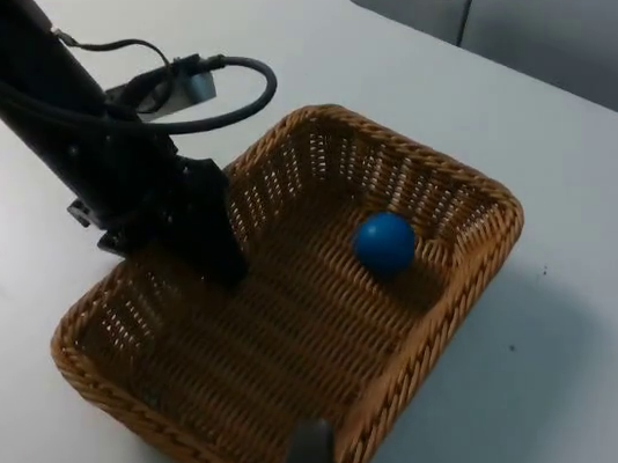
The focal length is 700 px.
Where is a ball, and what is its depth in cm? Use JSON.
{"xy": [385, 240], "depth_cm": 50.4}
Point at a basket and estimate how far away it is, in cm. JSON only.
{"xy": [493, 230], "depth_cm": 49.9}
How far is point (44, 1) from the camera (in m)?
0.742
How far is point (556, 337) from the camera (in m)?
0.512
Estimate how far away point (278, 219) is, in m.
0.562
